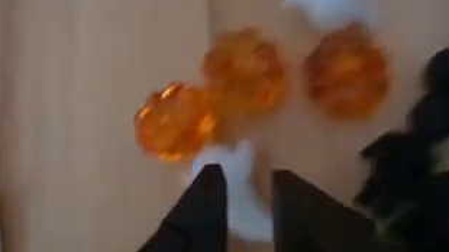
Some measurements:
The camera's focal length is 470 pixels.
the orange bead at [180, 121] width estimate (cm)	2.3
